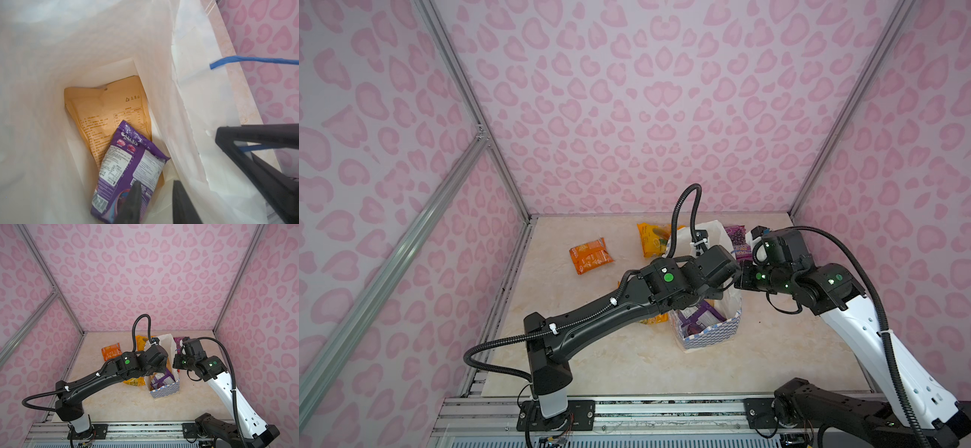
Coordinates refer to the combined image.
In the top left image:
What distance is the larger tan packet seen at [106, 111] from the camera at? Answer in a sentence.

Along the camera's viewing axis, the larger tan packet seen at [106, 111] is 328 millimetres out.

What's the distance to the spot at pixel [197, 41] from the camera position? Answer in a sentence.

From where the picture was taken, the spot at pixel [197, 41] is about 135 millimetres away.

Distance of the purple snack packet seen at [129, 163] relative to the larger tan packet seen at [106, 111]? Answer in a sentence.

As the crow flies, the larger tan packet seen at [106, 111] to the purple snack packet seen at [129, 163] is 118 millimetres.

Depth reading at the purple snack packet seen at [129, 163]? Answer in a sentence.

Seen from the camera, the purple snack packet seen at [129, 163] lies at a depth of 279 millimetres.

